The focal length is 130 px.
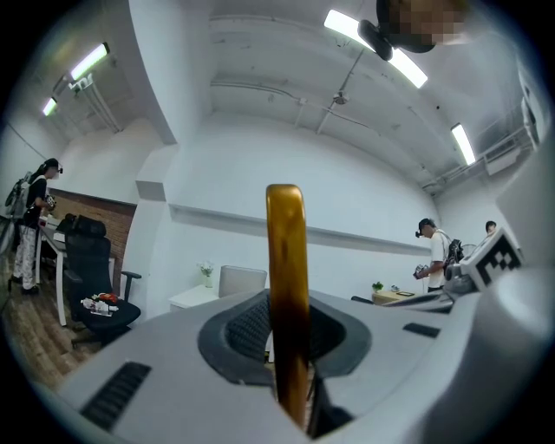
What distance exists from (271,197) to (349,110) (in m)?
2.280

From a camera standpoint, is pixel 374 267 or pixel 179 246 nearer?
pixel 179 246

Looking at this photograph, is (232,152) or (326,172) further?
(326,172)

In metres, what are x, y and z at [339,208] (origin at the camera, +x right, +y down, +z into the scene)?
(0.727, -0.169, 1.495)

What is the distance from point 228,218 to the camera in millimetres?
1338

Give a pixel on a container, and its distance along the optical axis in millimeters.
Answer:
[241,279], 875 millimeters

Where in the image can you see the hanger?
(287, 287)

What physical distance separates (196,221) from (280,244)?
146.6 cm

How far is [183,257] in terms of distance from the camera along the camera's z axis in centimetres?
113.4

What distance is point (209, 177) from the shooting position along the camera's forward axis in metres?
1.254

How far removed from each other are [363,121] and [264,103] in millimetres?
1506

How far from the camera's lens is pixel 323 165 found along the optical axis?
5.363 feet

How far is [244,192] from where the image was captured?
1290 millimetres

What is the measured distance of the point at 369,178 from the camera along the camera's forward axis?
1812 mm

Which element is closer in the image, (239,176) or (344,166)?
(239,176)

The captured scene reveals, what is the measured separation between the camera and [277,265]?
82 millimetres

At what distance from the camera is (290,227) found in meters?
0.084

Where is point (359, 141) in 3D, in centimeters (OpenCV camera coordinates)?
(137.9, -139.4, 183.7)

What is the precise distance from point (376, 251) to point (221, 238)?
208.3cm
